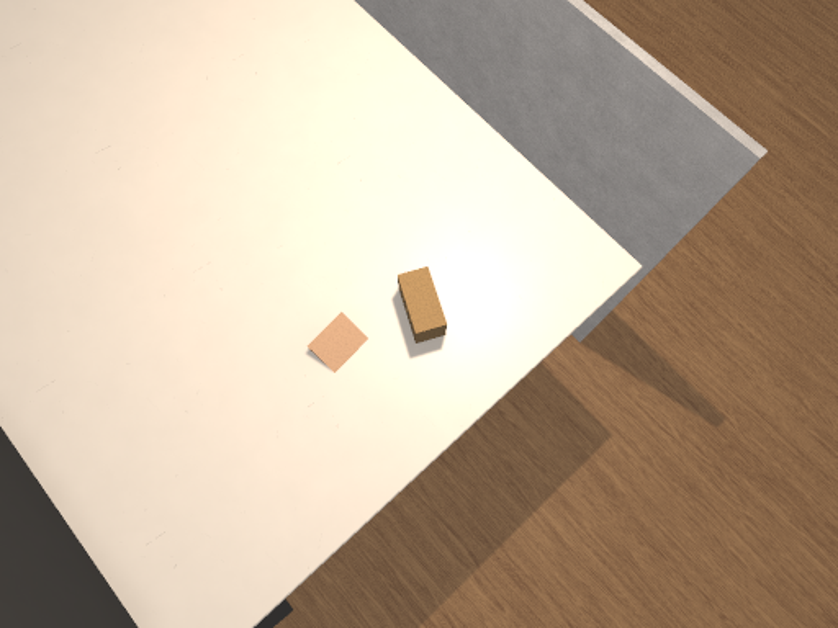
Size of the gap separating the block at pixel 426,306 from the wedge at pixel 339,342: 81 mm
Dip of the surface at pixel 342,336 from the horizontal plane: 17 deg
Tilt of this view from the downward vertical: 18 deg
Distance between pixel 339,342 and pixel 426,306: 177 mm
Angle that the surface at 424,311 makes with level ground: 0 deg
